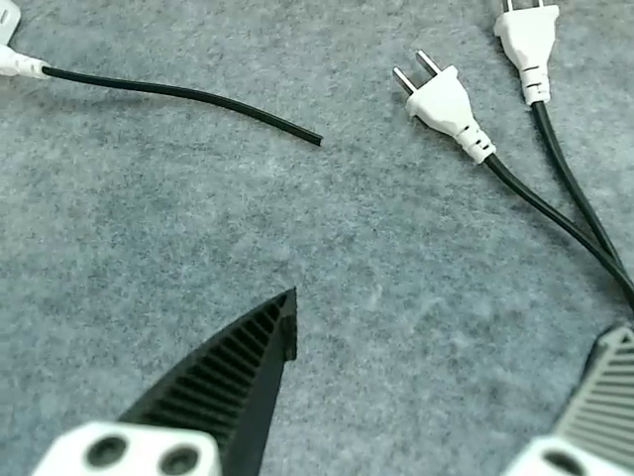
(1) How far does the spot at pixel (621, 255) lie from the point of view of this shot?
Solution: About 17.1cm.
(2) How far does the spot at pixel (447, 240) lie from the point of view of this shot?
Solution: About 17.7cm.
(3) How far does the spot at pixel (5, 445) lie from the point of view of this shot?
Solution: About 17.5cm.
